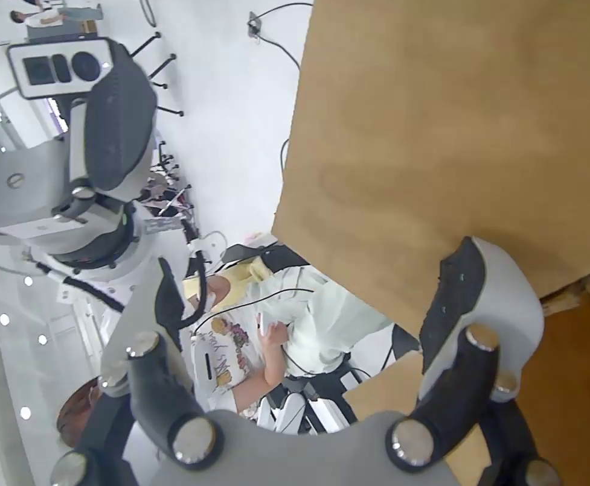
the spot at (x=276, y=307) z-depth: 0.88 meters.
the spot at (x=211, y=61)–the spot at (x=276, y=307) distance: 2.11 meters.
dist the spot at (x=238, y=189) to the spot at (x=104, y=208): 2.40 meters.
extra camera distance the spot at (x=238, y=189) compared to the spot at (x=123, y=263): 2.26 meters.
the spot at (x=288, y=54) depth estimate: 1.38 meters.
